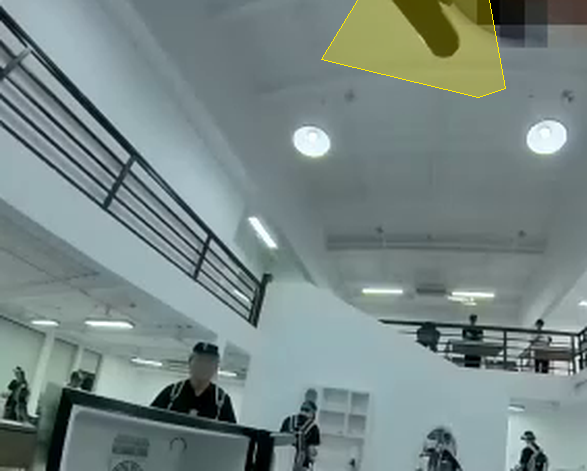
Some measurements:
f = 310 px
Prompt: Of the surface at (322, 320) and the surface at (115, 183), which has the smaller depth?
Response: the surface at (115, 183)

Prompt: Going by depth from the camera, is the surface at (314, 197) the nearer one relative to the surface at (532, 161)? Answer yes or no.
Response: no

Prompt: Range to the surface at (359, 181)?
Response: 5.08 metres

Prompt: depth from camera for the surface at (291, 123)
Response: 4.58 metres

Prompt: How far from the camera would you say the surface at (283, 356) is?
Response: 4.31 metres

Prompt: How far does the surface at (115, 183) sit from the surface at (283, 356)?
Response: 3.07 metres

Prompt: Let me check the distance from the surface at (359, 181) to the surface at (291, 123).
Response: 1.37 metres

